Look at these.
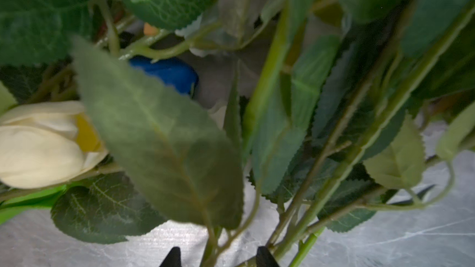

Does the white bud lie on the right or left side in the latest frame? left
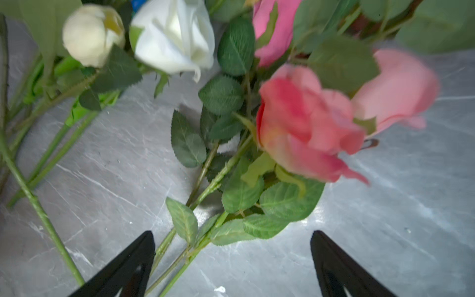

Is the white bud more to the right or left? left
